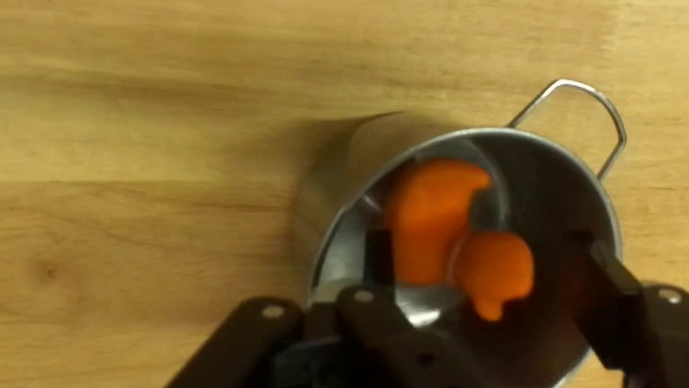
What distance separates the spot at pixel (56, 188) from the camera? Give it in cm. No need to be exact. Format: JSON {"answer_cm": 20}
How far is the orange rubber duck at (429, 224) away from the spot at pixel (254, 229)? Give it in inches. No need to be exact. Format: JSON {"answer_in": 3}
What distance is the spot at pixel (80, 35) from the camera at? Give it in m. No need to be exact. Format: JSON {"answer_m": 0.19}
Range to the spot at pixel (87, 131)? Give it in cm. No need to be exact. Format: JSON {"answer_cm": 20}
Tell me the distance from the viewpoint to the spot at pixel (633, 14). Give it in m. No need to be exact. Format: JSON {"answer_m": 0.22}
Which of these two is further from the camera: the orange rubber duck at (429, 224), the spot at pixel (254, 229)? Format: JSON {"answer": "spot at pixel (254, 229)"}
